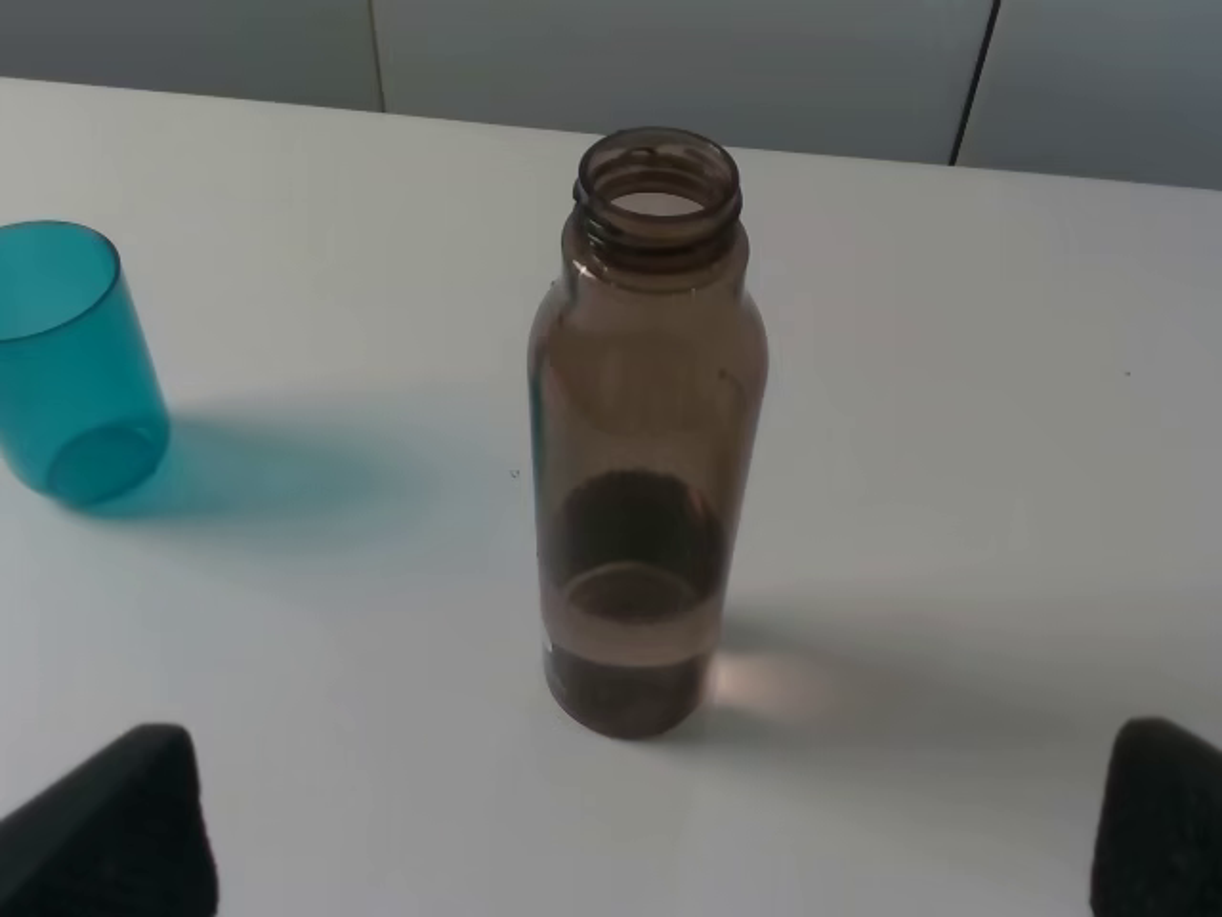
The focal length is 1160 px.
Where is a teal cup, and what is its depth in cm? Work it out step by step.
Location: (67, 365)
Endpoints: (84, 228), (84, 507)
Size in the image = 507 − 228 = 279 px
Physical size ≈ 10.8 cm
Depth = focal length × physical size / size in the image = 1160 × 10.8 / 279 = 44.9 cm
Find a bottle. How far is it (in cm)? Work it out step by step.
Location: (648, 440)
Endpoints: (531, 433), (755, 433)
Size in the image = 755 − 531 = 224 px
Physical size ≈ 6.1 cm
Depth = focal length × physical size / size in the image = 1160 × 6.1 / 224 = 31.6 cm
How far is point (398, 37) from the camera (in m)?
0.76
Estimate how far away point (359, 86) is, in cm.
78.7
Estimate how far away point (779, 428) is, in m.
0.51
